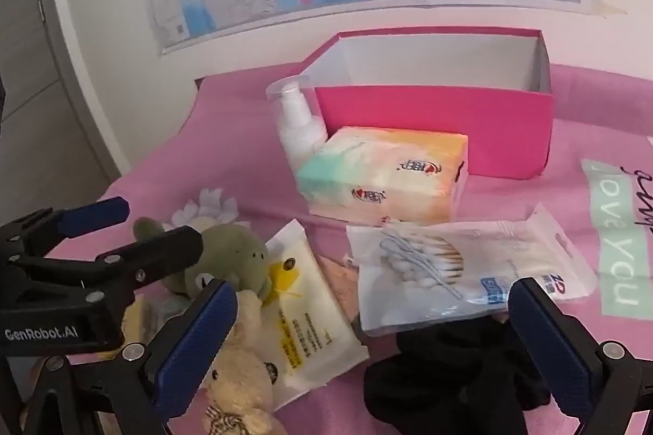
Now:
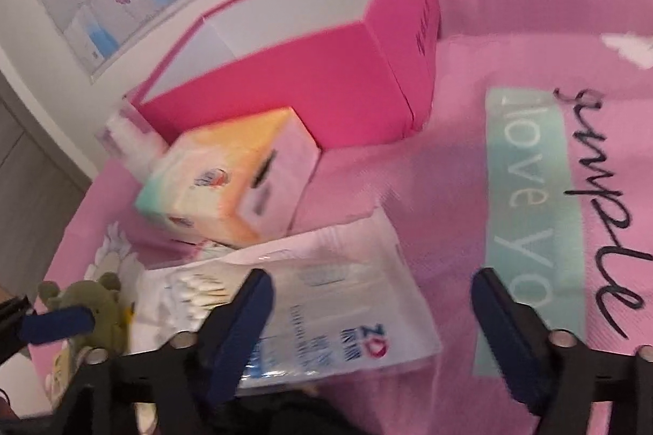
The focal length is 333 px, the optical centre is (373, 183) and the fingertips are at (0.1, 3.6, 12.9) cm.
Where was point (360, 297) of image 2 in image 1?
[543, 259]
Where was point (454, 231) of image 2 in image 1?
[575, 235]
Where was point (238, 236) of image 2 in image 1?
[433, 215]
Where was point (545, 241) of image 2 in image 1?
[628, 245]
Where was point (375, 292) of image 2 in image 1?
[551, 258]
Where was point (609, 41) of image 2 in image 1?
[652, 141]
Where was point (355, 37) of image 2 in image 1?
[542, 105]
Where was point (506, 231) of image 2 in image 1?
[609, 237]
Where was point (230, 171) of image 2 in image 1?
[439, 165]
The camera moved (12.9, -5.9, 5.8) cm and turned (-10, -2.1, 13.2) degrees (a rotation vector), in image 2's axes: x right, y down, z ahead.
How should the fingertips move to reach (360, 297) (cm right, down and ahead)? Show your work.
In image 1: (543, 259)
Lens distortion: too large to triangulate
Depth ≈ 13.5 cm
Right of the camera ≈ -0.6 cm
Down from the camera ≈ 4.8 cm
Offset = (right, down, depth) - fingertips = (-0.6, 4.8, 13.5) - (0.1, 3.6, 12.9) = (-0.7, 1.2, 0.6) cm
If I closed now, would that point be between the fingertips? maybe
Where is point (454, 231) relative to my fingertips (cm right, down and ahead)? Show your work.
In image 1: (575, 235)
Lens distortion: too large to triangulate
Depth ≈ 16.0 cm
Right of the camera = (x - centre x) · depth / focal length = (454 - 373) · 16.0 / 333 = 3.9 cm
Down from the camera = (y - centre y) · depth / focal length = (231 - 183) · 16.0 / 333 = 2.3 cm
Offset = (right, down, depth) - fingertips = (3.9, 2.3, 16.0) - (0.1, 3.6, 12.9) = (3.8, -1.3, 3.1) cm
If I closed now, would that point be between the fingertips? no
